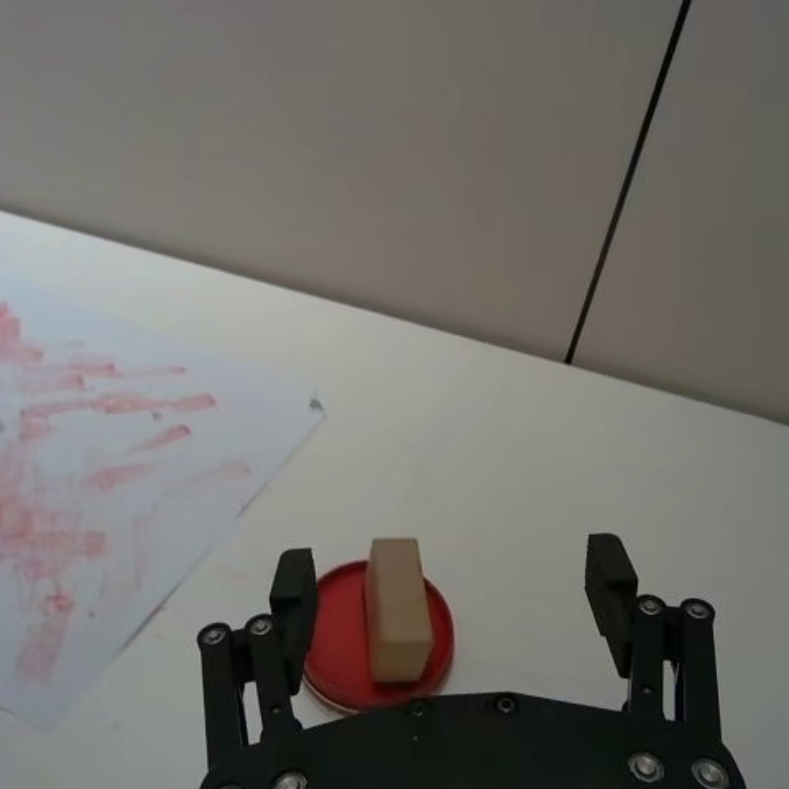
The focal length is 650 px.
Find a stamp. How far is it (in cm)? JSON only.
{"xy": [400, 610], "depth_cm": 23.9}
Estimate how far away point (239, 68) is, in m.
0.418
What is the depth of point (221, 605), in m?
0.274
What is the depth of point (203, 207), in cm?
47.4
